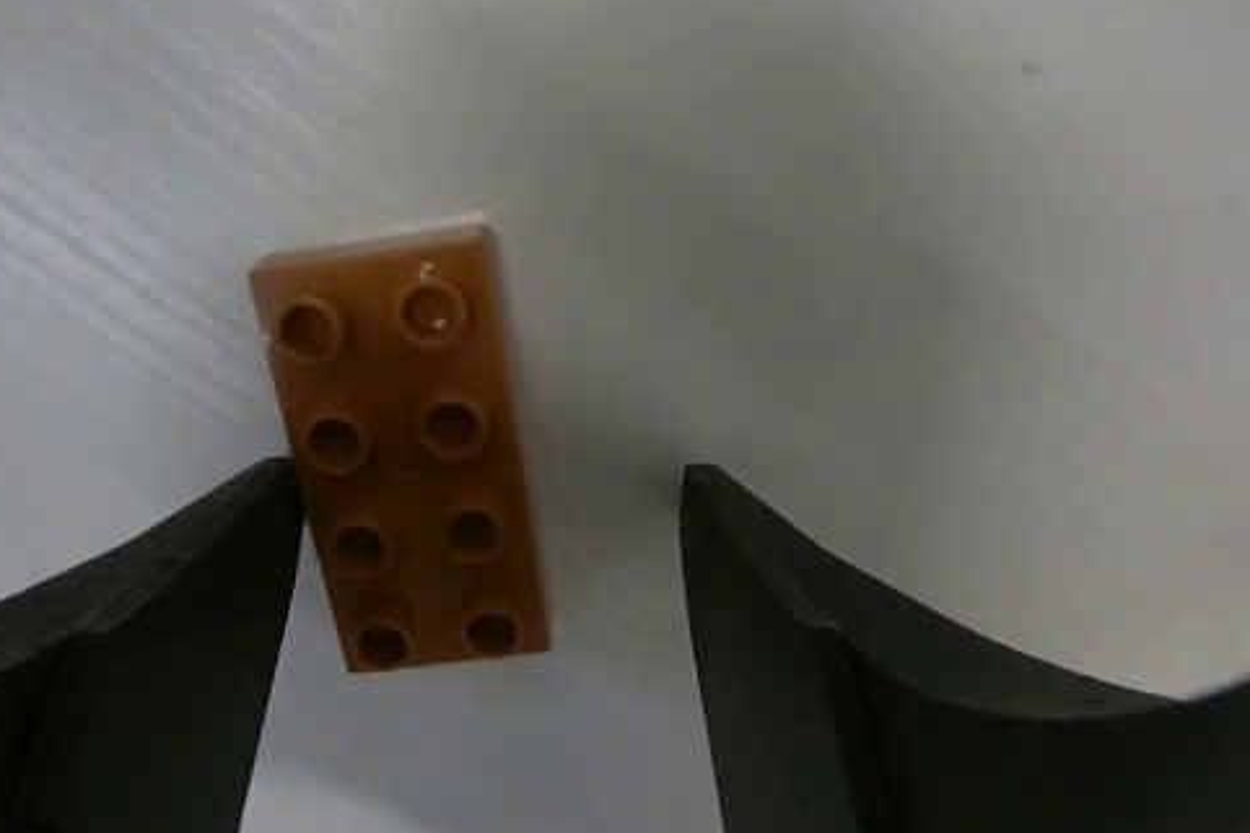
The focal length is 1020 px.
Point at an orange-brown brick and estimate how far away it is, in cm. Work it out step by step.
Pixel: (403, 445)
Edge pixels: (297, 468), (520, 435)
Span in pixels = √((520 - 297)² + (468 - 435)²) = 225 px
Real span ≈ 3.1 cm
Depth = focal length · real span / span in pixels = 1020 · 3.1 / 225 = 14.1 cm
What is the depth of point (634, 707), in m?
0.16
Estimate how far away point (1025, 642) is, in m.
0.16
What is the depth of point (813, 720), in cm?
7.7
